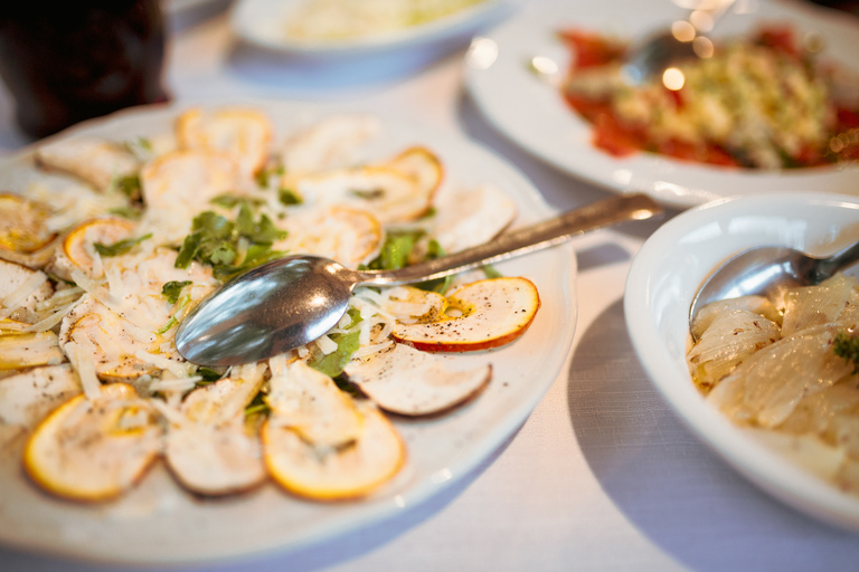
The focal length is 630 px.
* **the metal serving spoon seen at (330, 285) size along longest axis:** 18.8 centimeters
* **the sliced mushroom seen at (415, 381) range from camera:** 21.9 centimeters
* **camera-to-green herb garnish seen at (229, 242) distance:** 26.9 centimeters
